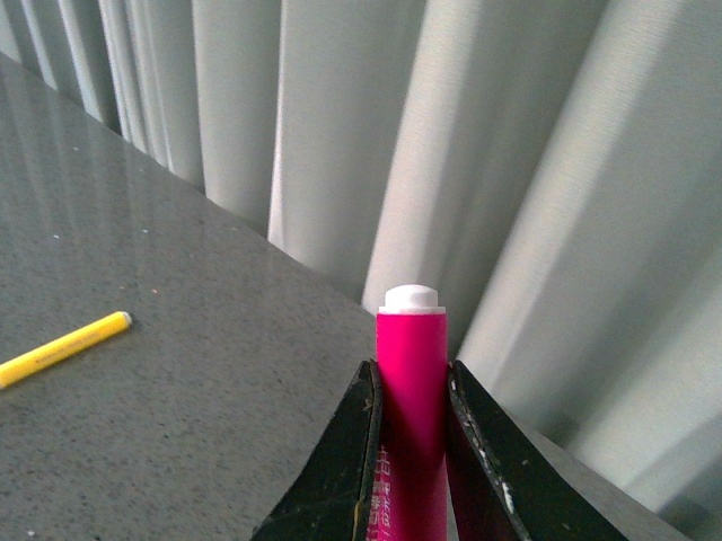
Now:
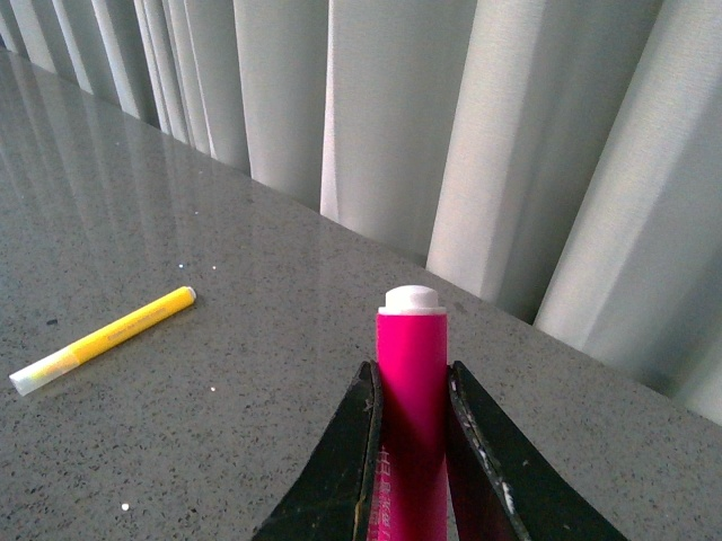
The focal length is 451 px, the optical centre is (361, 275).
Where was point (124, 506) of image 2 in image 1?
[30, 533]
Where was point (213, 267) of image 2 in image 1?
[154, 291]
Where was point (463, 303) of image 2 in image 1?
hidden
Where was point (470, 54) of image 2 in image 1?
[399, 122]
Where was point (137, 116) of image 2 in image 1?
[100, 120]
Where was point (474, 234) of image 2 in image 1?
[399, 281]
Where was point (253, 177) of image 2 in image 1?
[207, 196]
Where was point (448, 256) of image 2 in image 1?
[378, 296]
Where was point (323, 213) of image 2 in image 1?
[270, 239]
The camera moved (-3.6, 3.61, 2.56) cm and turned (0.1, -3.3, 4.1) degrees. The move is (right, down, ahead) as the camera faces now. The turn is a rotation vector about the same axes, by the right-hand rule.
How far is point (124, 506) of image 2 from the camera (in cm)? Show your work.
Same point in image 1: (30, 533)
Lens distortion: small
Without the rotation = (30, 533) rotated by (-0.1, 3.3, -4.1) degrees = (86, 545)
Parallax in y = 545 - 506 = 39 px
Pixels from centre = 545 - 275 = 270 px
Depth = (focal length * move down - pixels from centre * move ahead) / parallax = (451 * 3.61 - 270 * 2.56) / 39 = (1628.11 - 691.2) / 39 = 936.91 / 39 = 24.0 cm
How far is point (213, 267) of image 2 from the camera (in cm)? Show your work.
Same point in image 1: (154, 291)
Lens distortion: small
Without the rotation = (154, 291) rotated by (-0.1, 3.3, -4.1) degrees = (186, 305)
Parallax in y = 305 - 267 = 38 px
Pixels from centre = 305 - 275 = 30 px
Depth = (focal length * move down - pixels from centre * move ahead) / parallax = (451 * 3.61 - 30 * 2.56) / 38 = (1628.11 - 76.8) / 38 = 1551.31 / 38 = 40.8 cm
